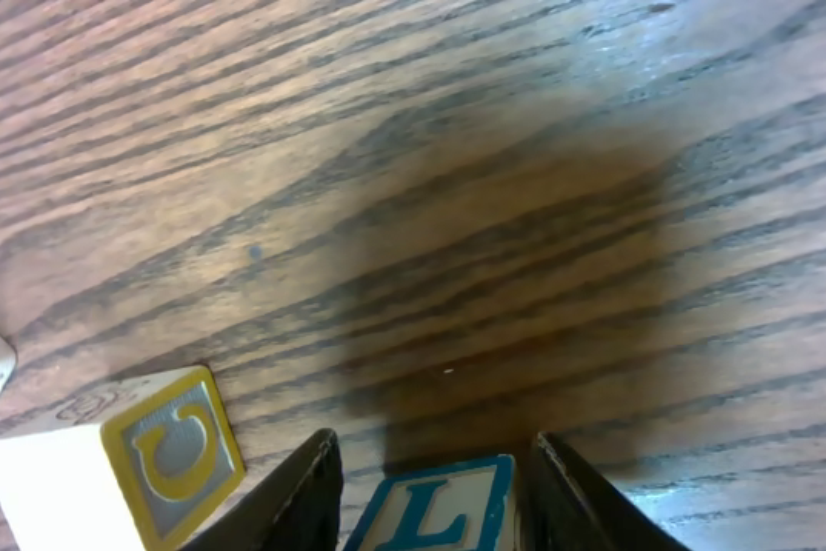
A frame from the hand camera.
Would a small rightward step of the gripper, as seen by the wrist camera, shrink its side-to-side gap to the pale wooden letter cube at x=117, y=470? No.
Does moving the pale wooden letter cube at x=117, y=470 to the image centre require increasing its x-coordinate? Yes.
